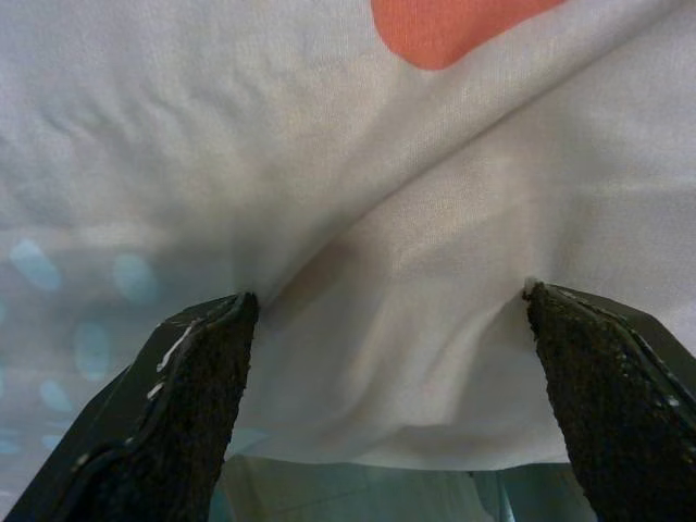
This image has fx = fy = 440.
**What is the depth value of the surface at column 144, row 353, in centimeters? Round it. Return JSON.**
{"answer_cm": 7}

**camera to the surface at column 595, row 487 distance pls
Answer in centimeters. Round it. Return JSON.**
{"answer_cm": 8}

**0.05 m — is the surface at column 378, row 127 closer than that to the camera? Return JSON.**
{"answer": false}

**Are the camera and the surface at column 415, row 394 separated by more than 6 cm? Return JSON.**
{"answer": true}

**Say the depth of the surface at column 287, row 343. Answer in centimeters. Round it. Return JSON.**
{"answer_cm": 12}

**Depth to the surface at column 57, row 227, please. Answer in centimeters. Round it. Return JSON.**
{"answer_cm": 10}

